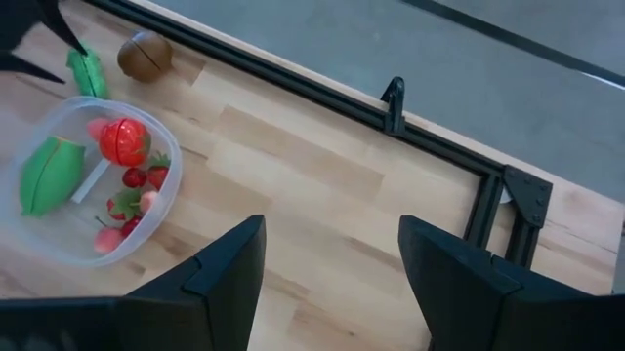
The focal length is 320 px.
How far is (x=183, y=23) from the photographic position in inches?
16.77

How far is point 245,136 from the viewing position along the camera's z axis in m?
0.402

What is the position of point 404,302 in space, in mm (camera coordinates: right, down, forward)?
(106, 145, 359)

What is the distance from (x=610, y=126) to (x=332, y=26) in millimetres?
1284

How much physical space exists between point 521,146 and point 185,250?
1.404 meters

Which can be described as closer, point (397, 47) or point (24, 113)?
point (24, 113)

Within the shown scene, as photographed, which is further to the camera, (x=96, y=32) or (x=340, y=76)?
(x=340, y=76)

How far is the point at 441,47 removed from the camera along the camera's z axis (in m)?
1.425

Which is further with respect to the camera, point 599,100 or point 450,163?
point 599,100

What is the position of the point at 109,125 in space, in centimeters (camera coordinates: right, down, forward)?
(-21.7, -5.5, 34.0)

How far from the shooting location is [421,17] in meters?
1.468

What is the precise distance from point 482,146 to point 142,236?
0.412 meters

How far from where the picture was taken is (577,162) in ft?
4.274

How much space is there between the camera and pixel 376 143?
0.408m

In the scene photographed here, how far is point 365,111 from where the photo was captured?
0.406 metres

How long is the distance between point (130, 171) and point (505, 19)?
1.764 metres

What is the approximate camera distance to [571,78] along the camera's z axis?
4.657 feet
